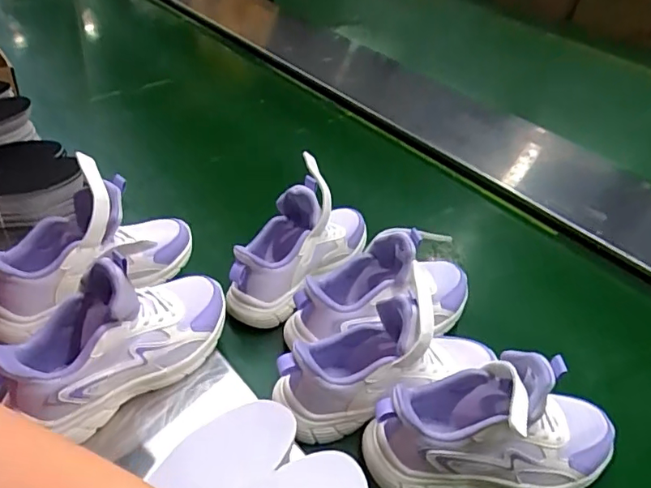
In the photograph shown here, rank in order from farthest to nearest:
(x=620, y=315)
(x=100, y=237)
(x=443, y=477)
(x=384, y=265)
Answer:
(x=620, y=315) → (x=384, y=265) → (x=100, y=237) → (x=443, y=477)

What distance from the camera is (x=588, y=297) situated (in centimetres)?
76.8

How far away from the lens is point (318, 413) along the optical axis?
21.17 inches

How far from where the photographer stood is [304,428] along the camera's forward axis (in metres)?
0.53

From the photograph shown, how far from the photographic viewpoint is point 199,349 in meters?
0.57

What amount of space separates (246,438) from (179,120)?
2.835 ft

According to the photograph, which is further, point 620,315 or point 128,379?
point 620,315

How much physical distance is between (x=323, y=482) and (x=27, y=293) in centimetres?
35.1

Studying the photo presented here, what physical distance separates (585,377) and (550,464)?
7.49 inches

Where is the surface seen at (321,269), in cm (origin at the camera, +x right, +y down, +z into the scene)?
(-0.6, 3.3, 70.1)

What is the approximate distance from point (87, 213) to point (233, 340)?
221 millimetres

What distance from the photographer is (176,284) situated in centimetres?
59.6

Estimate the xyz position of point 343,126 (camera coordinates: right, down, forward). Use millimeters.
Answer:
(34, -229, 1052)

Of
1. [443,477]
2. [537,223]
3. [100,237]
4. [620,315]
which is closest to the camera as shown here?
[443,477]

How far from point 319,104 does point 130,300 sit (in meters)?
0.77

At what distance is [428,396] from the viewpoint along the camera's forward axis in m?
0.53

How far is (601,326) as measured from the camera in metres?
0.73

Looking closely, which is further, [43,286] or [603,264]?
[603,264]

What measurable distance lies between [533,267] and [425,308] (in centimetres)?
38.7

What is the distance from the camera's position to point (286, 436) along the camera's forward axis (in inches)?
18.89

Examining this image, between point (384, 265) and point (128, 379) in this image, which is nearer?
point (128, 379)

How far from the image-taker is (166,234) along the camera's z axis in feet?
2.15

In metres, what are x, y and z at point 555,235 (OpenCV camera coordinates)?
(0.371, -0.014, 0.891)
